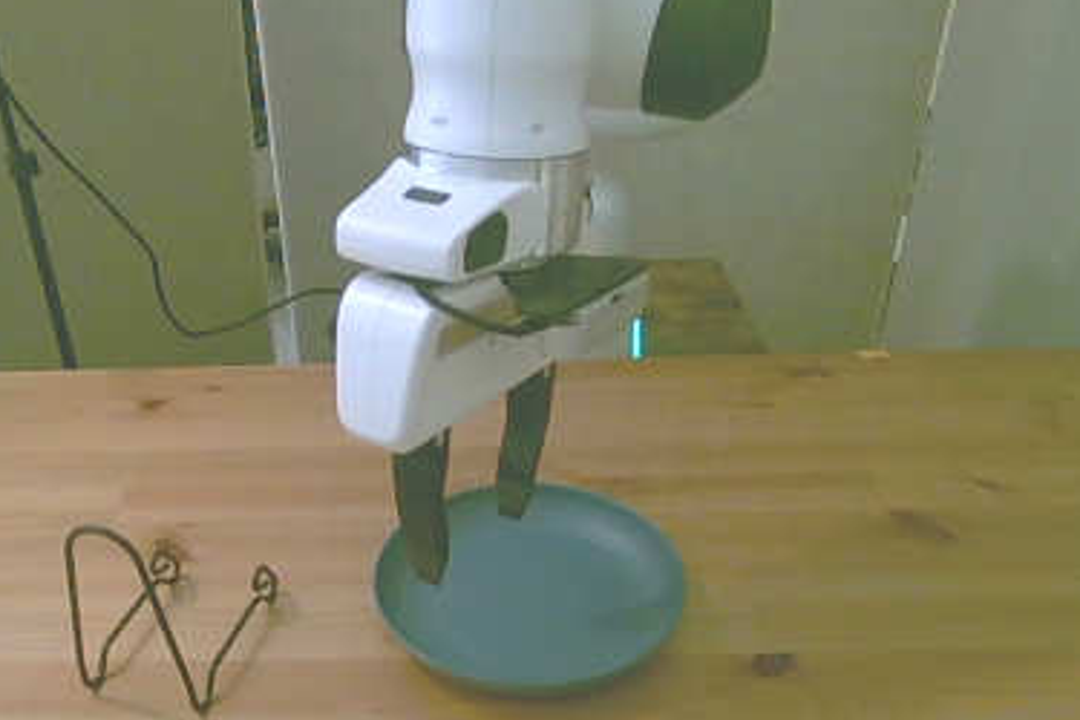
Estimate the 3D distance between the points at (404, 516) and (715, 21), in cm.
28.2
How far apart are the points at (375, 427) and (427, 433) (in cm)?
4.1
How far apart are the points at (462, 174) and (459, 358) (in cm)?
8.5
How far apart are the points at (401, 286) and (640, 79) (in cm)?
17.5
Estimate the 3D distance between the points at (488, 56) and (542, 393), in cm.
20.8
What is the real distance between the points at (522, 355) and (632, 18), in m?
0.170
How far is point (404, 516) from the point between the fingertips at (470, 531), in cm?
6.1
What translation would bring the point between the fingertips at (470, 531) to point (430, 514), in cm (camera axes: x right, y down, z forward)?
-2.4, -1.3, -6.1
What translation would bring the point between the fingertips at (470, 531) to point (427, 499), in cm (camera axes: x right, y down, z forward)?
-2.5, -2.1, -6.6
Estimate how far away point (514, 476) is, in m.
0.650
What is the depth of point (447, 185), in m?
0.506
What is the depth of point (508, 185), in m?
0.501
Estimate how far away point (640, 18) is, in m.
0.539
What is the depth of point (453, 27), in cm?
48.0
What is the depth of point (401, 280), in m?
0.494
